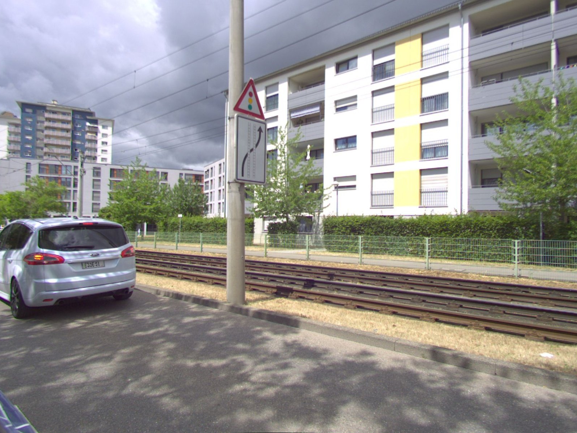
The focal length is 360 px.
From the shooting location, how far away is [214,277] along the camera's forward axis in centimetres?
1202

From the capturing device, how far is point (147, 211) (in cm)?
3026

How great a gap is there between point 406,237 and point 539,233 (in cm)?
538

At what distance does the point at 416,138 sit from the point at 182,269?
16.1 metres

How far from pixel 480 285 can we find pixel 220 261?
35.8 ft

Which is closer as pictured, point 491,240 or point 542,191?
point 542,191

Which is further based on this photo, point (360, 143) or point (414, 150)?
point (360, 143)

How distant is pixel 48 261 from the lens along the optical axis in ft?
17.8

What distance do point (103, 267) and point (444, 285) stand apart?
869cm

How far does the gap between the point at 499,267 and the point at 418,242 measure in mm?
4796

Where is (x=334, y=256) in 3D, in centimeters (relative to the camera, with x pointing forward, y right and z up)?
(1761, 226, -191)

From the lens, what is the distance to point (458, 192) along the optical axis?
2059cm

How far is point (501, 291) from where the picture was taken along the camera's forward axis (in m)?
9.46

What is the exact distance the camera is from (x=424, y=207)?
2173cm

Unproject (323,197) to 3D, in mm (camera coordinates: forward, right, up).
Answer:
(22880, 2216, 1178)

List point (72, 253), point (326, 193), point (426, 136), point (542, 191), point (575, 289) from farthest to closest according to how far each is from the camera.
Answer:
point (326, 193)
point (426, 136)
point (542, 191)
point (575, 289)
point (72, 253)

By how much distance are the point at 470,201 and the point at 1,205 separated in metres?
72.4

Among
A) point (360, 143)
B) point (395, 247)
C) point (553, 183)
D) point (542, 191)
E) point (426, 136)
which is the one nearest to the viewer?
point (542, 191)

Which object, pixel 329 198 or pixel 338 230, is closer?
pixel 338 230

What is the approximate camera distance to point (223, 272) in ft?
39.7

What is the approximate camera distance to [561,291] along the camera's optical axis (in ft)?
28.5

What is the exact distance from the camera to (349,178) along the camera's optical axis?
25321mm

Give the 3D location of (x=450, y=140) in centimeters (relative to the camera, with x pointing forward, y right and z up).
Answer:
(2091, 929, 421)
